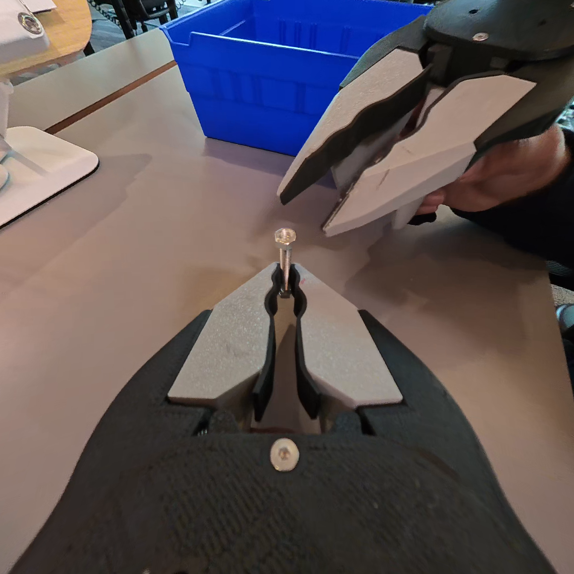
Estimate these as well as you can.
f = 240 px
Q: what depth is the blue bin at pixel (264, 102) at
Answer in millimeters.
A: 256 mm.
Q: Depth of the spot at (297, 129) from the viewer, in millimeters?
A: 268 mm.
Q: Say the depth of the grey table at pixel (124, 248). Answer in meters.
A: 0.221 m.
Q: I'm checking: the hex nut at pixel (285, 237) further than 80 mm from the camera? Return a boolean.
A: True
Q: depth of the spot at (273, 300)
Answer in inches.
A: 4.1 in.
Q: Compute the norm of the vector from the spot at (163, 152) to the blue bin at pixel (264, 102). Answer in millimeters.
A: 141 mm.
